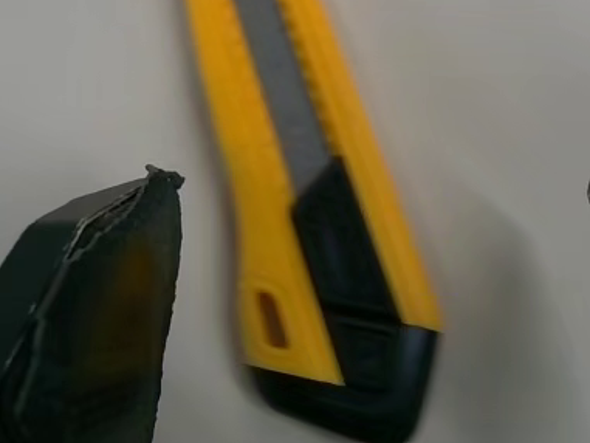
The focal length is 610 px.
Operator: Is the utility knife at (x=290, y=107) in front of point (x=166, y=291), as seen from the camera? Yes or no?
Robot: no
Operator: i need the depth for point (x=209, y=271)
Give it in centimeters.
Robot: Approximately 12.6 centimeters.
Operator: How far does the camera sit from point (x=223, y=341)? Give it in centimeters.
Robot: Depth: 12.2 centimeters.
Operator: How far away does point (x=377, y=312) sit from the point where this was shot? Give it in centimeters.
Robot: It's 11.3 centimeters away.
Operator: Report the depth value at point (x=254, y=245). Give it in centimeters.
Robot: Maybe 12.2 centimeters.
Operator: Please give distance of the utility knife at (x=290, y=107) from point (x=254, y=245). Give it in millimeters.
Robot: They're about 31 millimeters apart.
